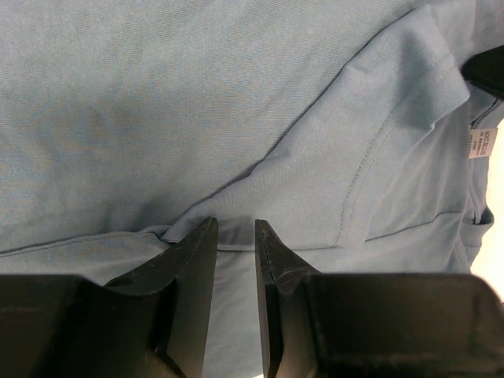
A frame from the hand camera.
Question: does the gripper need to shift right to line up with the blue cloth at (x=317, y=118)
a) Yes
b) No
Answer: a) Yes

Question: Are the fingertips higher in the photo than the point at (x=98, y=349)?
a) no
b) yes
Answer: b) yes

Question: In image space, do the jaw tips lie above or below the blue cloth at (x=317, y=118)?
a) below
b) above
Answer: a) below

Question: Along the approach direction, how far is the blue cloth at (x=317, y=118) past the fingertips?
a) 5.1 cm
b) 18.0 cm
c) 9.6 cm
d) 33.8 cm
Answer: a) 5.1 cm

